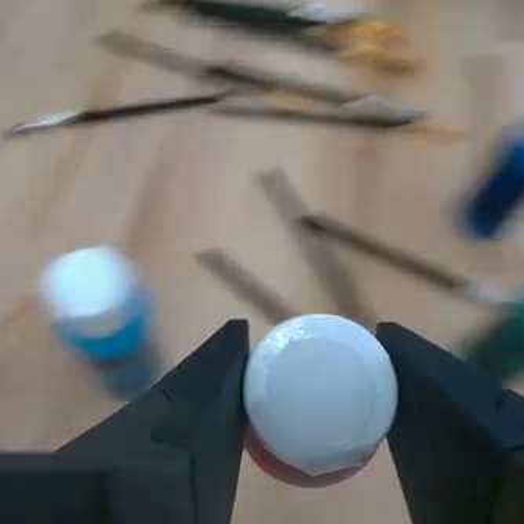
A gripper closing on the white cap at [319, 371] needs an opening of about 2.6 cm.
